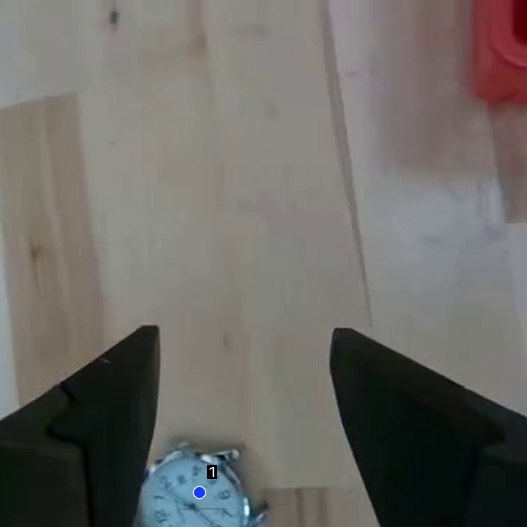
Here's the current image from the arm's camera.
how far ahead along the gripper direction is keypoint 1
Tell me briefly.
Close to 1.1 inches.
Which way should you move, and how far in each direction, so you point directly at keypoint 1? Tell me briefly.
0.5 inches left and 2.8 inches down to line up with keypoint 1.
